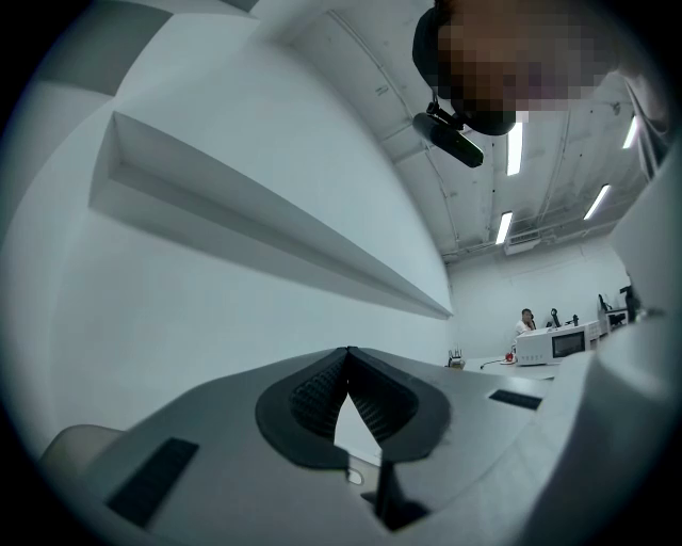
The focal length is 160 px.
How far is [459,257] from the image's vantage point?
155.75 inches

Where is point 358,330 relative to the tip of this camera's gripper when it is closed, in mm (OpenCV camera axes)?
(59, 224, 611)

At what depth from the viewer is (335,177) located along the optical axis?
0.57 metres

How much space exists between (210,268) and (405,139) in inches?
81.83

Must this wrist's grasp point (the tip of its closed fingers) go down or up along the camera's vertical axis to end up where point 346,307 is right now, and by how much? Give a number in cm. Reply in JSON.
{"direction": "down", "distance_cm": 10.9}

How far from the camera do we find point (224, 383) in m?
0.05

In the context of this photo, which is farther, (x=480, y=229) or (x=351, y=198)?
(x=480, y=229)

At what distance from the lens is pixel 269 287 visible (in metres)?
0.44

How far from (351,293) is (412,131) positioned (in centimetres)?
182.4

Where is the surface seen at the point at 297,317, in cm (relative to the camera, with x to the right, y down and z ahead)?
(-14.9, 15.0, 49.5)

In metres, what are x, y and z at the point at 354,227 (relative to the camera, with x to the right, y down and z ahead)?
(0.038, -0.160, 0.589)

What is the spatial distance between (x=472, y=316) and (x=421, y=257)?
3.53 metres

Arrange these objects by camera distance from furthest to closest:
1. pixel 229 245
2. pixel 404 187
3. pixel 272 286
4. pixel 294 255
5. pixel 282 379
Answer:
pixel 404 187 > pixel 294 255 > pixel 272 286 > pixel 229 245 > pixel 282 379

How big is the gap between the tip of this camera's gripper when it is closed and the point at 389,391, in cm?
5.0

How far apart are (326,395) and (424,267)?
64.32 inches

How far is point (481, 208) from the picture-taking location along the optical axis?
2.47 meters

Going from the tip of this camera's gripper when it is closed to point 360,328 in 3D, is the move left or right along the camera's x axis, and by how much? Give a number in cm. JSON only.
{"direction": "right", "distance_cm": 7.1}

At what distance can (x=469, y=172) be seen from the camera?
1856 millimetres

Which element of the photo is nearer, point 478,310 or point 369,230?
point 369,230

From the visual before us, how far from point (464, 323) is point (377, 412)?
4.86m

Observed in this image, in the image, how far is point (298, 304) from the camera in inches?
20.03

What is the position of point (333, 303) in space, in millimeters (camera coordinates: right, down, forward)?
(-45, 131, 633)

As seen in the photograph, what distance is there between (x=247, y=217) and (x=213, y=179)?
150 millimetres

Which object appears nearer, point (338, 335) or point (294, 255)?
point (294, 255)

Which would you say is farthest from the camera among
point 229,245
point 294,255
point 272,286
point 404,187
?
point 404,187

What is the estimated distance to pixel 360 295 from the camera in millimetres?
793

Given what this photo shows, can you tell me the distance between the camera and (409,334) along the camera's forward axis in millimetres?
1228
